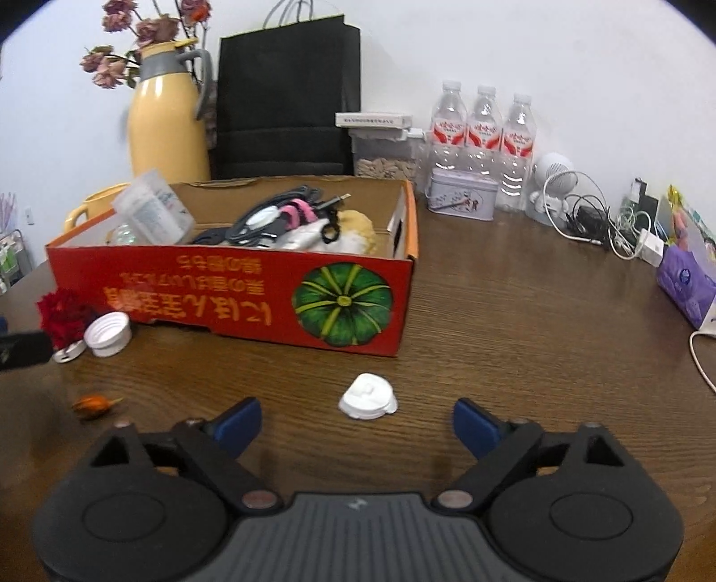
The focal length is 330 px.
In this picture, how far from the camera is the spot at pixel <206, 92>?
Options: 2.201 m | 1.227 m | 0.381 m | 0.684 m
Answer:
0.381 m
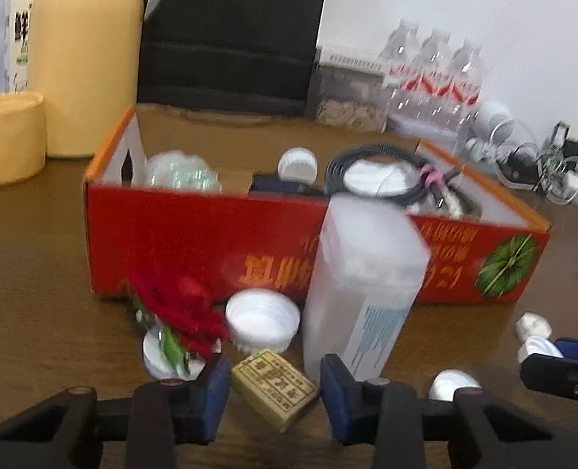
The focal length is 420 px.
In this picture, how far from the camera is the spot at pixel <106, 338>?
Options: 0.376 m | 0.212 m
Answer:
0.212 m
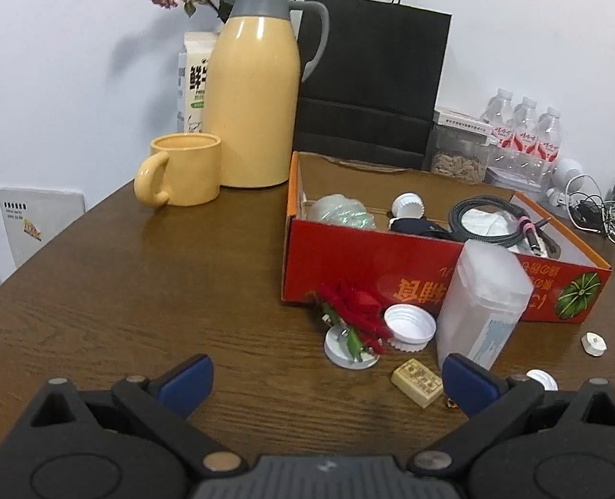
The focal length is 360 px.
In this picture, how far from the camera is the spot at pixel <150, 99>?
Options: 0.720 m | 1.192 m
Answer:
0.720 m
